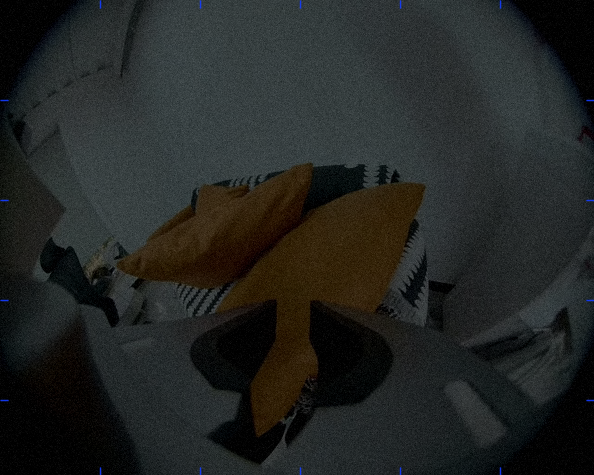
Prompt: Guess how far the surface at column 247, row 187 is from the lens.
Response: 60.8 centimetres

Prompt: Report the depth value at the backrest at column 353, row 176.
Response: 40.1 centimetres

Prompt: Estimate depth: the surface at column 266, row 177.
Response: 61.1 centimetres

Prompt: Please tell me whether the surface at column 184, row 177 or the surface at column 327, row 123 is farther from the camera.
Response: the surface at column 184, row 177

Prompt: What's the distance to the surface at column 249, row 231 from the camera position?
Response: 29.3 centimetres

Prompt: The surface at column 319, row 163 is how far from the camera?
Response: 47.2 centimetres

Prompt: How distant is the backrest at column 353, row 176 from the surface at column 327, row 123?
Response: 19.1 centimetres

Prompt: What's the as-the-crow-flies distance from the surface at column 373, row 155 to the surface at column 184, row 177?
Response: 160.9 centimetres

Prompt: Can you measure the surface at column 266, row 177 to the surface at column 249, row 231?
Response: 41.1 centimetres

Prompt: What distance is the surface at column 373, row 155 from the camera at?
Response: 35.9 centimetres

